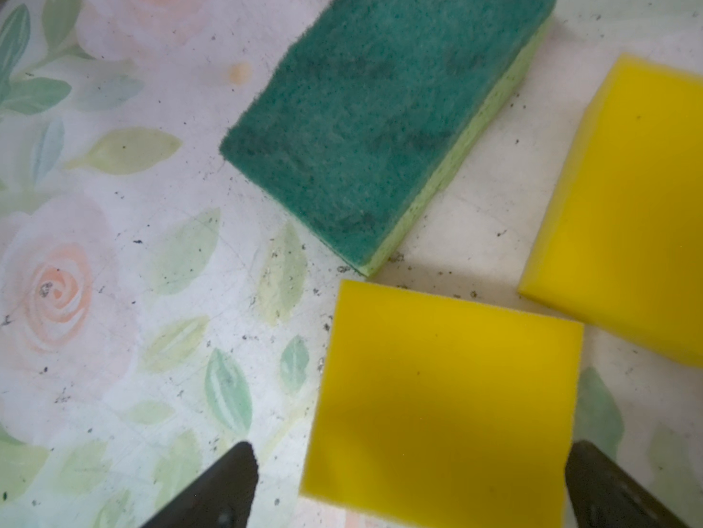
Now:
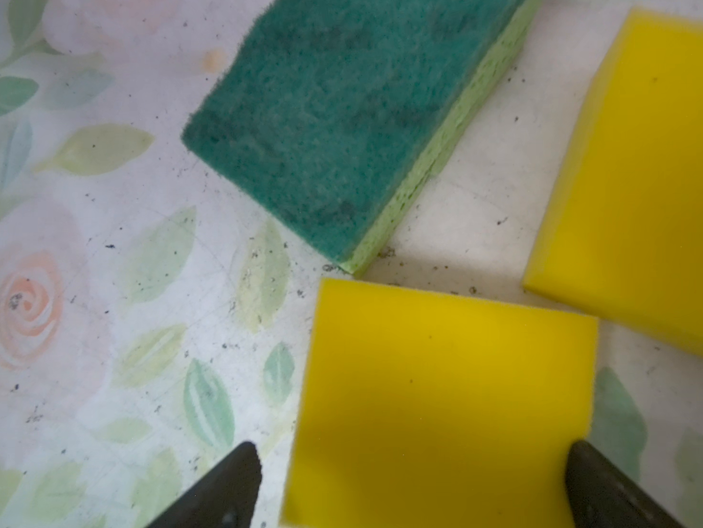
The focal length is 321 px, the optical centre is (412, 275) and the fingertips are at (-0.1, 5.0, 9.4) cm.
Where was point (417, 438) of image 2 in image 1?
[424, 424]
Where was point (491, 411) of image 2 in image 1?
[488, 402]
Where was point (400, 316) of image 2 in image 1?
[410, 316]
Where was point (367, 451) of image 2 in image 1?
[379, 433]
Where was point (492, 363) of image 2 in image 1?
[490, 359]
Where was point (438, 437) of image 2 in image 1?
[442, 424]
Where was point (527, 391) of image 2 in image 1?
[520, 384]
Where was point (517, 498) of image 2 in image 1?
[509, 478]
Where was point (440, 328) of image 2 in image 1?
[445, 327]
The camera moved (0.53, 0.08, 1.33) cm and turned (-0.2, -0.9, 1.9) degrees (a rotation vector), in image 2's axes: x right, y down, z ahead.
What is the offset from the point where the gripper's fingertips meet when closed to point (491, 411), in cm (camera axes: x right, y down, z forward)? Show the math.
Same point in image 1: (488, 402)
Lens distortion: small, but non-square pixels can throw off triangulation
Depth by eye ~ 9.5 cm
Right of the camera ~ 2.3 cm
Down from the camera ~ 3.8 cm
From the fingertips = (right, down, depth) - fingertips = (2.3, 3.8, 9.5) - (-0.1, 5.0, 9.4) = (2.4, -1.2, 0.1) cm
Would closing now pinch that exact spot? maybe
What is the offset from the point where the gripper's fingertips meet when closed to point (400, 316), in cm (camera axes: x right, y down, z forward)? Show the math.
Same point in image 1: (410, 316)
Lens distortion: small
Without the rotation = (410, 316) rotated by (0.2, 0.9, -1.9) degrees = (416, 315)
Parallax in x = 416 - 400 = 16 px
Pixels from centre = 416 - 412 = 4 px
Depth = (focal length * move right - pixels from centre * move ahead) / parallax = (321 * 0.53 - 4 * 1.33) / 16 = (170.13 - 5.32) / 16 = 164.81 / 16 = 10.3 cm
Right of the camera = (x - centre x) * depth / focal length = (400 - 412) * 10.3 / 321 = -0.4 cm
Down from the camera = (y - centre y) * depth / focal length = (316 - 275) * 10.3 / 321 = 1.3 cm
From the fingertips = (right, down, depth) - fingertips = (-0.4, 1.3, 10.3) - (-0.1, 5.0, 9.4) = (-0.3, -3.7, 0.9) cm
Would closing now pinch that exact spot? no
